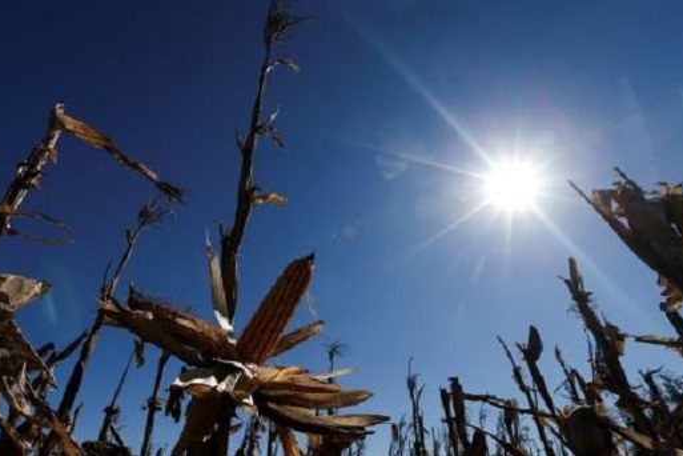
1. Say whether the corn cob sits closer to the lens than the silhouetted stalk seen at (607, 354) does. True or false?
true
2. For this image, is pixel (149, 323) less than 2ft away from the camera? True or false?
false
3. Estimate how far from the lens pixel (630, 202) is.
around 4ft
